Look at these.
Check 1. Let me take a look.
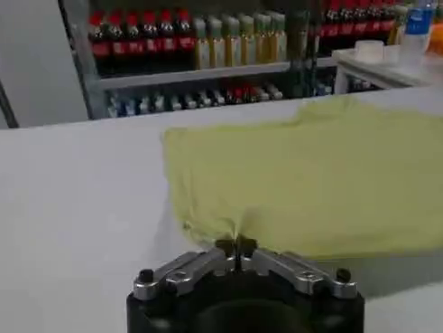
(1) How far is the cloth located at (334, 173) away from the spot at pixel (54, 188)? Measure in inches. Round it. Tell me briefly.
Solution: roughly 16 in
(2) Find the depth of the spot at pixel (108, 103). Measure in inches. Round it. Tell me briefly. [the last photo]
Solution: Estimated at 57 in.
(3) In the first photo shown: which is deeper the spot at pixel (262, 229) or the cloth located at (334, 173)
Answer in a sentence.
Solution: The cloth located at (334, 173) is the farther one.
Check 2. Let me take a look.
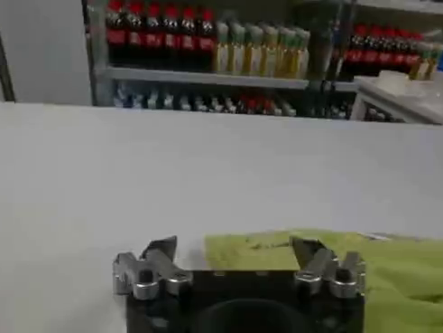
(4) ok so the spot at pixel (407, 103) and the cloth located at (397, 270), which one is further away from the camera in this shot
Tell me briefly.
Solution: Farther: the spot at pixel (407, 103)
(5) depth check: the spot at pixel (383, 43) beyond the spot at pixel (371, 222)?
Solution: Yes.
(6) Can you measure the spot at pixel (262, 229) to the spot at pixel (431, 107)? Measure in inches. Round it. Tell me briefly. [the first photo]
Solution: roughly 21 in
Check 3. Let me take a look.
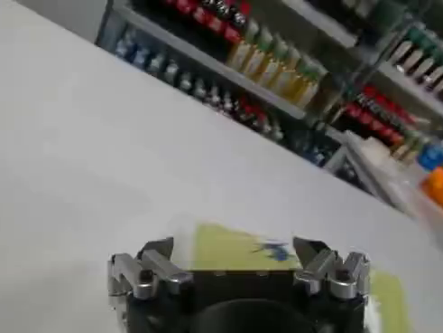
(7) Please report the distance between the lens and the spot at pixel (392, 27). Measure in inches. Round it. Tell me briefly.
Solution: About 43 in.
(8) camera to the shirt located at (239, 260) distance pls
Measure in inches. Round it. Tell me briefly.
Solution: Maybe 13 in.
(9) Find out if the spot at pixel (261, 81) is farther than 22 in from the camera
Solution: Yes.
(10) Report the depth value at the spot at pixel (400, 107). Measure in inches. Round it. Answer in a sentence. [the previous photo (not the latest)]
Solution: I'd say 38 in.
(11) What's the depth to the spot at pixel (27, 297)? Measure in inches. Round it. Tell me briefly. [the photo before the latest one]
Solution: 9 in or so.
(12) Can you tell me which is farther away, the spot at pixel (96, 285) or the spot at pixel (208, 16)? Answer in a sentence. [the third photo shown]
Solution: The spot at pixel (208, 16) lies farther out.
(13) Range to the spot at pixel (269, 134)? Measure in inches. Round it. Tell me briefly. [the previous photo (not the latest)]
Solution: About 22 in.
